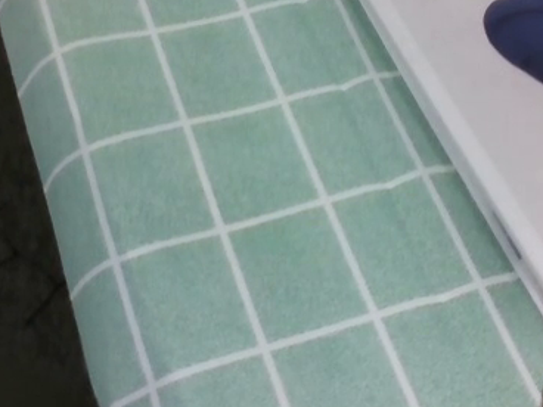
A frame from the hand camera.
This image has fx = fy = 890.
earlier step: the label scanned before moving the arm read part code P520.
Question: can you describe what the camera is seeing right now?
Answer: a light green cloth with white lines covers most of the view, curving down over an edge on the left where it's dark. on the right there's a flat white object with part of something dark blue at the top corner.

Question: need distance the table @ (x=222, y=211) to the point at (x=377, y=64)
Give it in cm. Leave out the unit.
Answer: 9.0

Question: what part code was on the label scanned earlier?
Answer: the part code on the label was P520.

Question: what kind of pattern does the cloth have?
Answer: a grid of white lines

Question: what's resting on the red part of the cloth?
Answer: there's no red part, the cloth is green with white lines.

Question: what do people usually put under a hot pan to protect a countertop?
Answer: a trivet

